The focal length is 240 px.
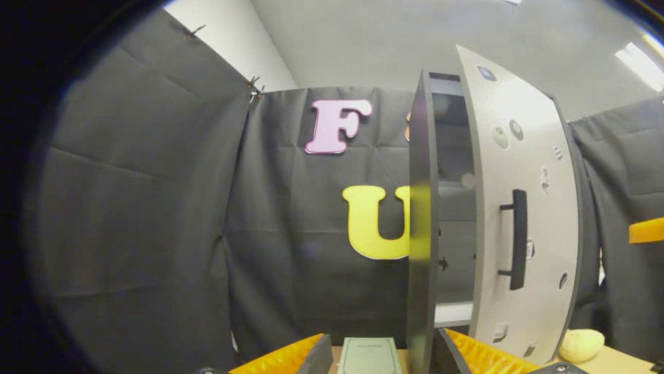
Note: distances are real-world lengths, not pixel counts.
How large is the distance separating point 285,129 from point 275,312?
3.018 feet

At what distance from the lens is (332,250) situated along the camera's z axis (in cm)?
86.1

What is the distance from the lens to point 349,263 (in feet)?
2.741

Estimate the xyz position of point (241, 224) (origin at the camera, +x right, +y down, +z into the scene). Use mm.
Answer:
(-391, 166, 937)

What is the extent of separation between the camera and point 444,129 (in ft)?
2.418

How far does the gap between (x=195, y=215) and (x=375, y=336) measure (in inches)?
35.03

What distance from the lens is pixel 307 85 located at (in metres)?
2.894

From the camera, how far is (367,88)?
113.5 centimetres

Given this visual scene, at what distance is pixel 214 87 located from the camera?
91.3 centimetres

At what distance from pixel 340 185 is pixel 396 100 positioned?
58.0 cm

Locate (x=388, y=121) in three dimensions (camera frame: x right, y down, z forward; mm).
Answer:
(248, -355, 1034)

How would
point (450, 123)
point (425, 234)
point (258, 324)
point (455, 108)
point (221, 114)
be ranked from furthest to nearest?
point (221, 114) → point (258, 324) → point (450, 123) → point (455, 108) → point (425, 234)

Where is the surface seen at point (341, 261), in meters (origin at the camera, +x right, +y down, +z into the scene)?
(0.029, 0.317, 0.843)

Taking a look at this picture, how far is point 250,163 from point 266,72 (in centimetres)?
162.6

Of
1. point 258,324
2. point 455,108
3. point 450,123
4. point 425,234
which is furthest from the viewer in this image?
point 258,324

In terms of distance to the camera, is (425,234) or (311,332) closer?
(425,234)

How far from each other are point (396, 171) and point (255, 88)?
0.978m

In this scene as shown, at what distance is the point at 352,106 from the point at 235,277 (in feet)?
3.365

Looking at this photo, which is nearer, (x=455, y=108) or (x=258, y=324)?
(x=455, y=108)

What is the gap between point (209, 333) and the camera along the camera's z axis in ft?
2.057

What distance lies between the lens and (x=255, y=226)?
0.926 metres

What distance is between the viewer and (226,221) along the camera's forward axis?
0.956 meters

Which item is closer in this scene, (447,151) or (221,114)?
(447,151)
